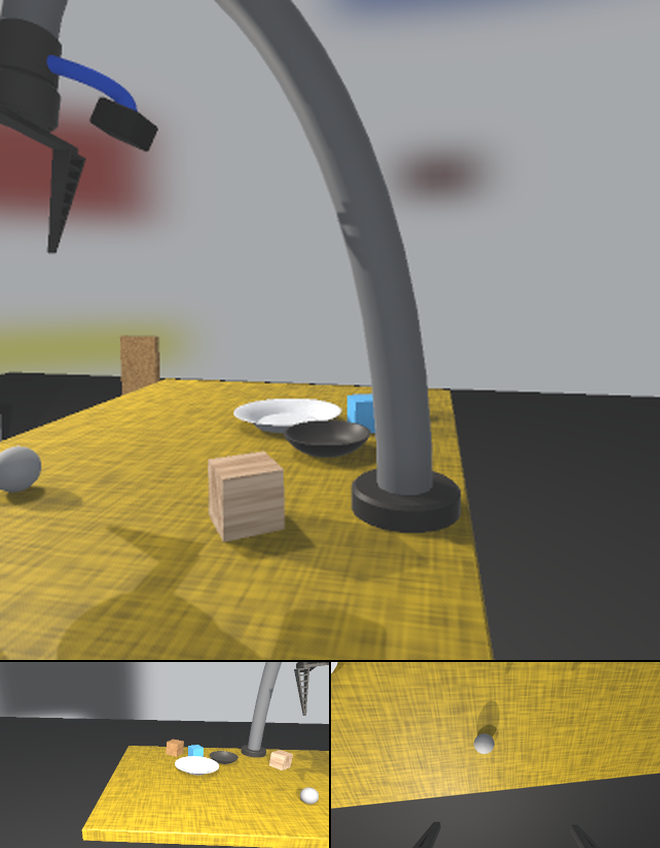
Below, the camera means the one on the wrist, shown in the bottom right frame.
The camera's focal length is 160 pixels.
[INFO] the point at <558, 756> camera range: 362 millimetres
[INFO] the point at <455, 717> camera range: 294 millimetres
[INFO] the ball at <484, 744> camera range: 283 millimetres
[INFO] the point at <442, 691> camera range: 274 millimetres
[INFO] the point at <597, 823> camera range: 1846 millimetres
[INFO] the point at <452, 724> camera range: 299 millimetres
